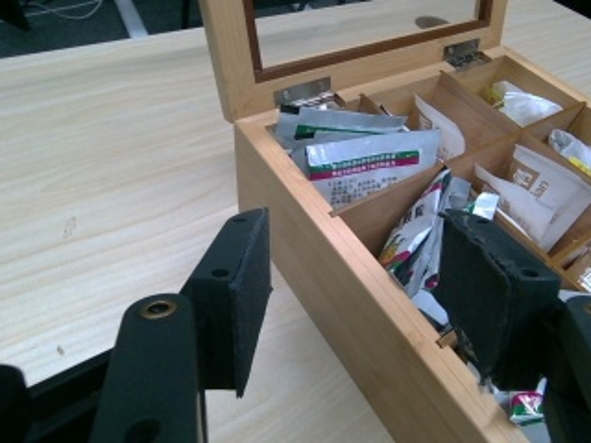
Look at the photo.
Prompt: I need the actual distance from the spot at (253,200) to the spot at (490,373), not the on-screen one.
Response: 17.6 cm

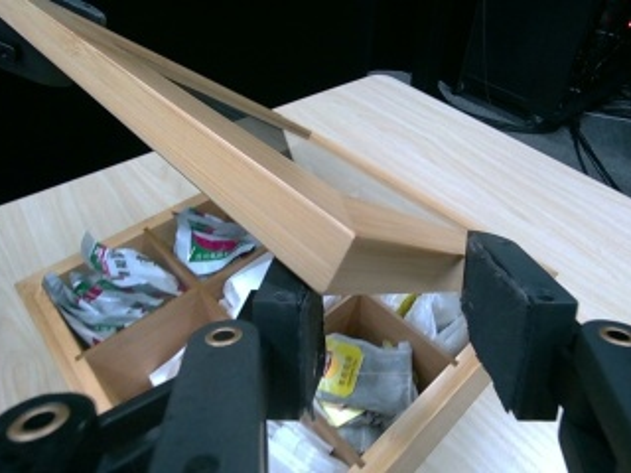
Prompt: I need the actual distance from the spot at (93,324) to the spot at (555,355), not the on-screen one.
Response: 25.2 cm

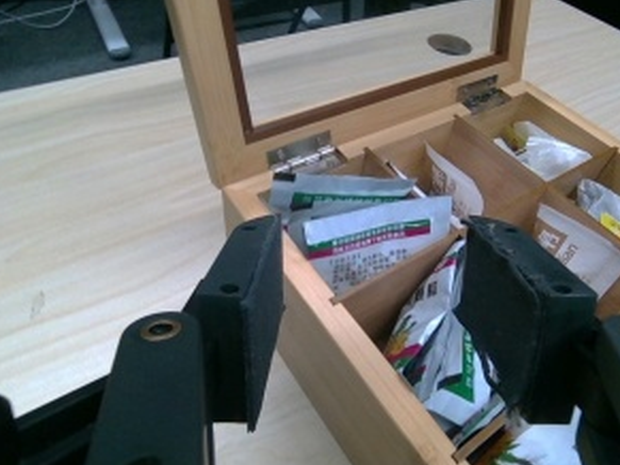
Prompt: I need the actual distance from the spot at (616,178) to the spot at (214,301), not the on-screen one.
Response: 28.3 cm

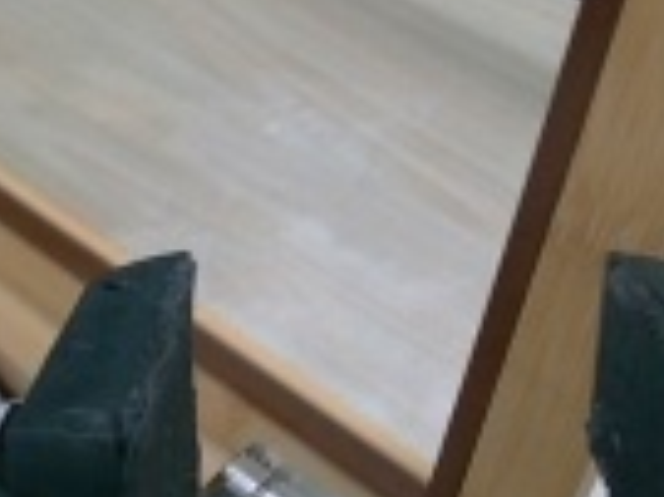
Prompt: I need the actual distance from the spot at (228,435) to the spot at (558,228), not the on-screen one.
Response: 9.8 cm

